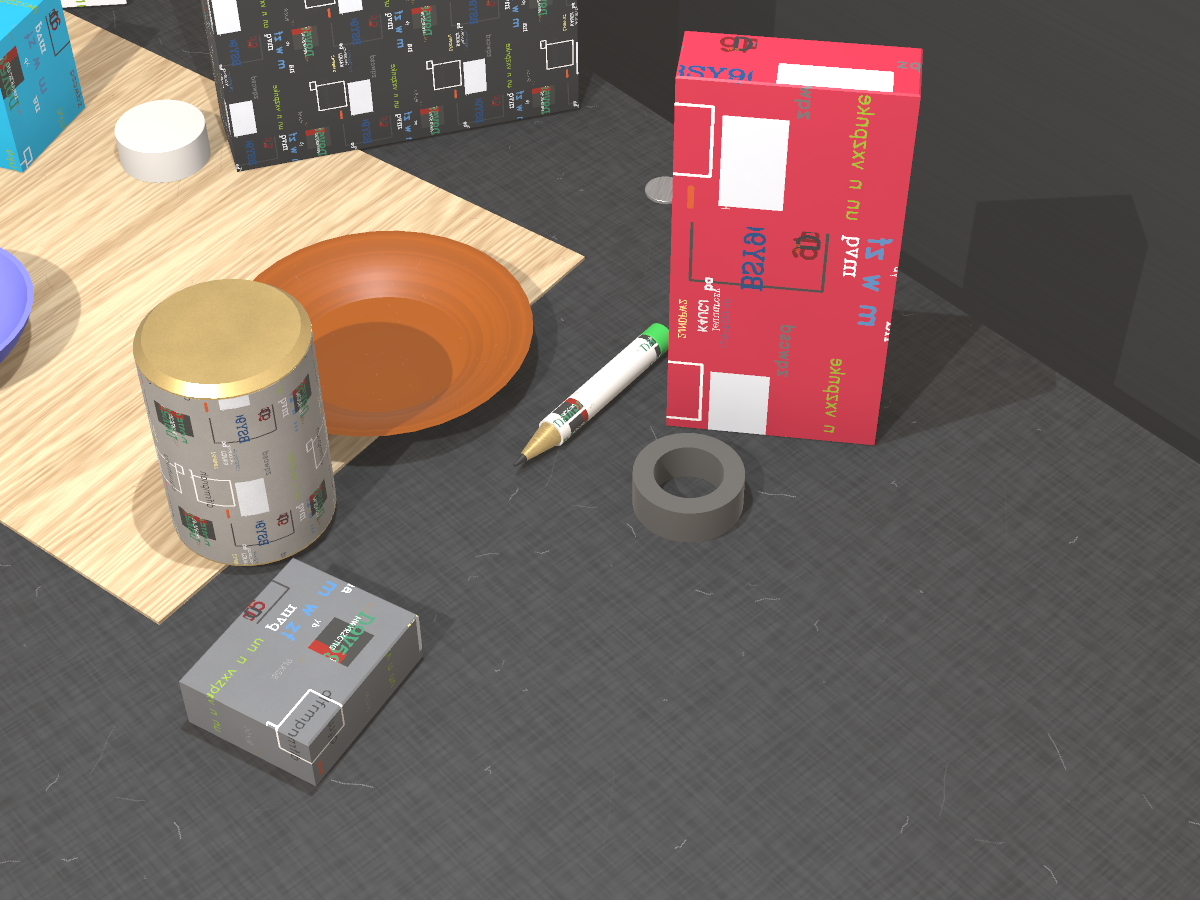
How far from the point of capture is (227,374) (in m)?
0.794

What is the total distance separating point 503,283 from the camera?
0.974m

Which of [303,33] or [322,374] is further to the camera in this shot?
[303,33]

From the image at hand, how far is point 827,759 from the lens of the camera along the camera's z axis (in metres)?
0.795

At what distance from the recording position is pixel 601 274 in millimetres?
1011

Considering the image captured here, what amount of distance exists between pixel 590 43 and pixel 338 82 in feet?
1.754

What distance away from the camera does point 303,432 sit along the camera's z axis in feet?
2.719

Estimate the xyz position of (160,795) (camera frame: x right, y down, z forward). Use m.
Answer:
(-0.176, 0.138, 0.784)

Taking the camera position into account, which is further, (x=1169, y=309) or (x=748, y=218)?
(x=1169, y=309)

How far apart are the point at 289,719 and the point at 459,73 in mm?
432

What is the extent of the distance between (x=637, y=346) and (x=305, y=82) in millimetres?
246

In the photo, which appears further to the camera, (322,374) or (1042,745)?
(322,374)

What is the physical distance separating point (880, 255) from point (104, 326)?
1.297 ft

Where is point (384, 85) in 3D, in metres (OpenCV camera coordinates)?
(-0.117, -0.197, 1.060)

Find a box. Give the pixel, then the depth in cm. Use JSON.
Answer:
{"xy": [302, 670], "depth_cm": 79.2}

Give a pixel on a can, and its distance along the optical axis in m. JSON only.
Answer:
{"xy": [237, 420], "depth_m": 0.800}

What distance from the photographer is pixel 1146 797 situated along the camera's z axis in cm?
78.1

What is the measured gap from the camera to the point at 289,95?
1.046m

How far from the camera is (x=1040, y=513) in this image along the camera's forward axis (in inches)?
35.05
